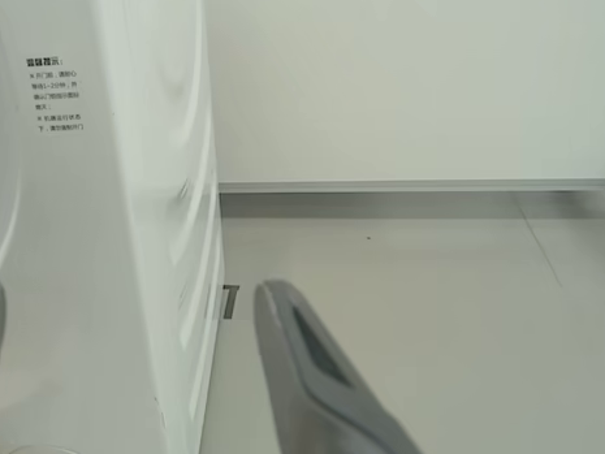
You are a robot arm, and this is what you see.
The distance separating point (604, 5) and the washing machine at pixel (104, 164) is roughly 774 millimeters.
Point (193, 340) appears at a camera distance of 592 millimeters.
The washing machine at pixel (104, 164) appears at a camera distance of 370 millimeters.
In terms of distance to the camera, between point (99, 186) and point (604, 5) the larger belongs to point (604, 5).
